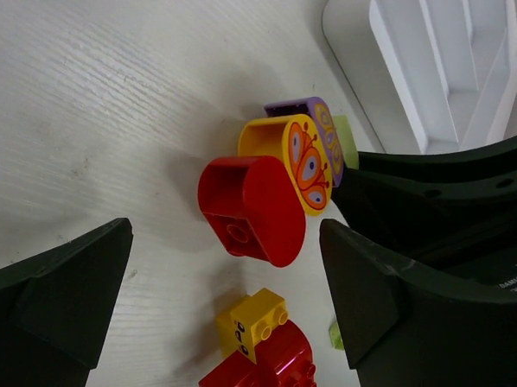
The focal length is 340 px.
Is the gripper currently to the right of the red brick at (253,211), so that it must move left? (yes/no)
no
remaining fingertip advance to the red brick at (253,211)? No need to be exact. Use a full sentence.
Looking down the gripper's axis, the fingertips are behind the red brick at (253,211) by 1 cm.
